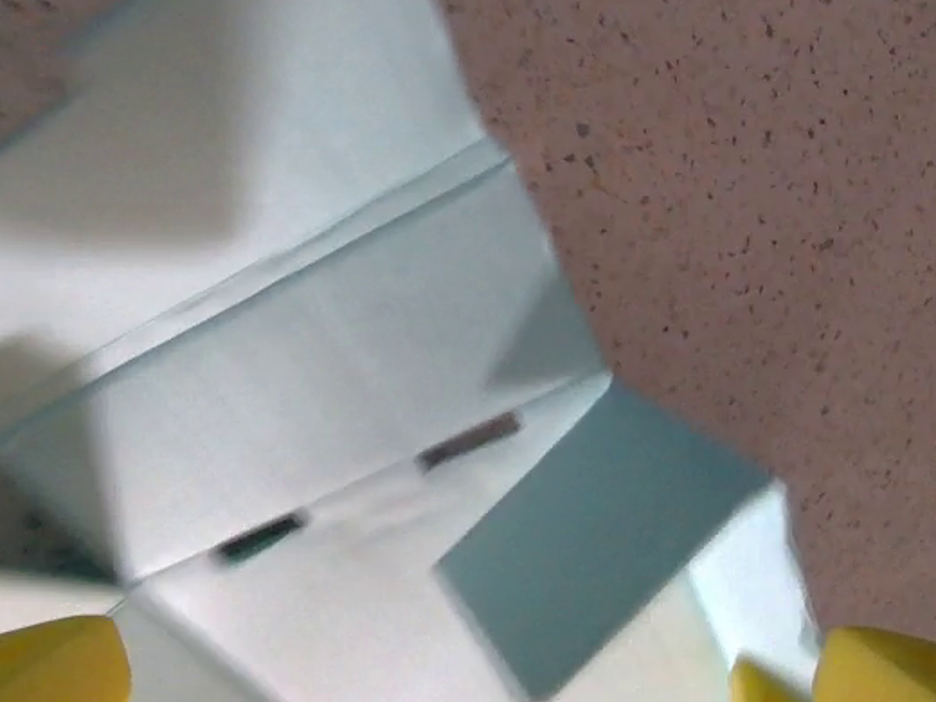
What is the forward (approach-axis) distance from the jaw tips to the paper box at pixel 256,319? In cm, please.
Approximately 5.2 centimeters.

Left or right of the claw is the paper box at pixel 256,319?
Left, as far as I can tell.

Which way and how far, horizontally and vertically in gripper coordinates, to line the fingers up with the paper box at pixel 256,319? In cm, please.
Shift 3.9 centimeters to the left and 2.9 centimeters up.

